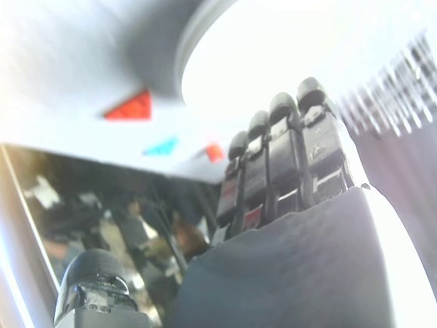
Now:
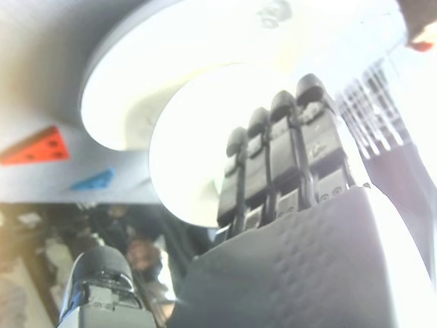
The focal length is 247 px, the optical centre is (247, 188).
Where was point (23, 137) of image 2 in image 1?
[125, 96]
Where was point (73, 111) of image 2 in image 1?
[161, 75]
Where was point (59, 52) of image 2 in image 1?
[163, 22]
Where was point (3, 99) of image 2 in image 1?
[120, 61]
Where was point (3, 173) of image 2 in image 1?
[105, 128]
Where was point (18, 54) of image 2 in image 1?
[138, 23]
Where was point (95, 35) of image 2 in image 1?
[188, 8]
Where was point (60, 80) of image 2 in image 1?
[159, 46]
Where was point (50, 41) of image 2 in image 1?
[159, 13]
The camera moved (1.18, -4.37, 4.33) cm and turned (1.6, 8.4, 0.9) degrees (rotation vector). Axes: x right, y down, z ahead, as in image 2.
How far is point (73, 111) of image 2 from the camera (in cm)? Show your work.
Match in image 1: (161, 75)
Lens distortion: small
With the camera's turn undone = (161, 75) rotated by (-1.6, -8.4, -0.9) degrees = (117, 78)
Disparity in x = 117 − 73 = 44 px
Pixels from centre = 117 − 247 = -130 px
Depth = (focal length × move right − pixels from centre × move ahead) ÷ disparity = (247 × 1.18 − (-130) × 4.33) ÷ 44 = (291.46 − (-562.9)) ÷ 44 = 854.36 ÷ 44 = 19.4 cm
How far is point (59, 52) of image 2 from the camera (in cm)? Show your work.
Match in image 1: (163, 22)
Lens distortion: small
With the camera's turn undone = (163, 22) rotated by (-1.6, -8.4, -0.9) degrees = (119, 23)
Disparity in x = 119 − 59 = 60 px
Pixels from centre = 119 − 247 = -128 px
Depth = (focal length × move right − pixels from centre × move ahead) ÷ disparity = (247 × 1.18 − (-128) × 4.33) ÷ 60 = (291.46 − (-554.24)) ÷ 60 = 845.7 ÷ 60 = 14.1 cm
